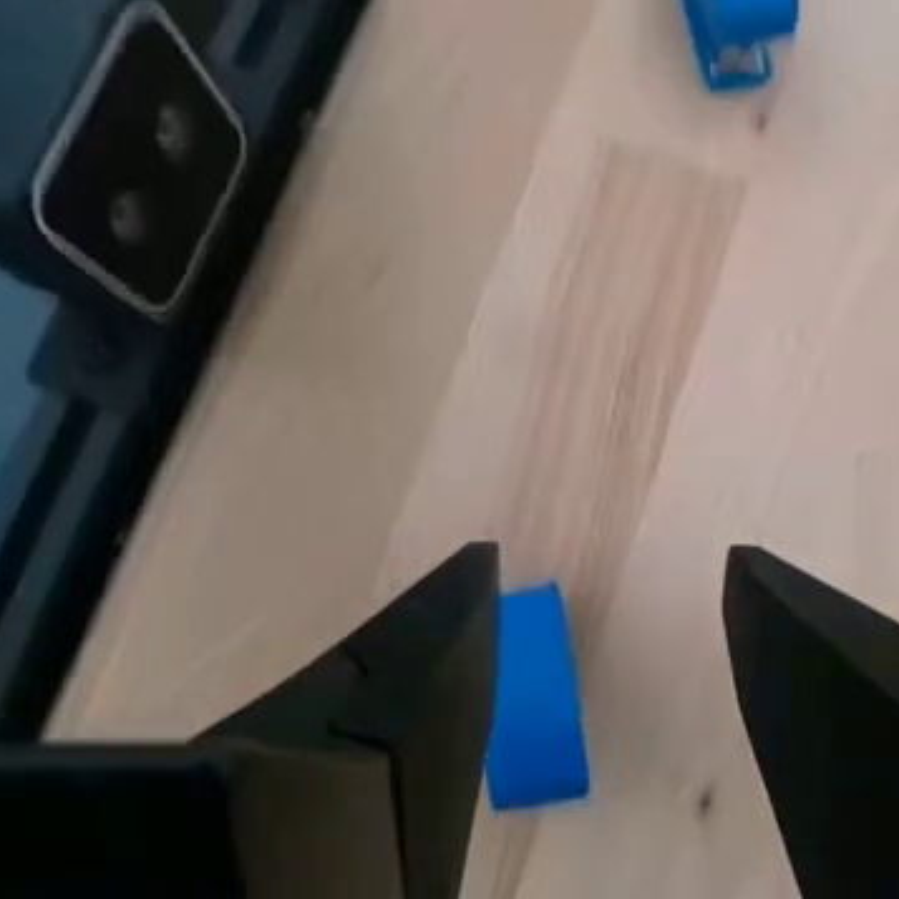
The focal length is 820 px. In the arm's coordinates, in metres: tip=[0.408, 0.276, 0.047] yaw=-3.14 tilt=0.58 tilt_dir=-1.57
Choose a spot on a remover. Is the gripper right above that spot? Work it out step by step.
Remover: pixel (530, 698)
Going straight down, the gripper lands at: (597, 597)
Gap right in the picture ≈ -0.013 m
Gap up in the picture ≈ -0.018 m
Picture right, in the arm's axes = (cos(yaw), sin(yaw)) = (cos(-3.14), sin(-3.14)) = (-1.000, -0.002)
Picture up, in the arm's axes = (-sin(yaw), cos(yaw)) = (0.002, -1.000)
Move = gap right × picture right + gap up × picture up = -0.013 × (-1.000, -0.002) + (-0.018) × (0.002, -1.000) = (0.013, 0.018) m
New position = tip + move = (0.408, 0.276) + (0.013, 0.018) = (0.421, 0.294) m
Length of the move = √(0.013² + 0.018²) = 0.022 m
Lined up (within 0.02 m)? 0.022 ≥ 0.02, so no
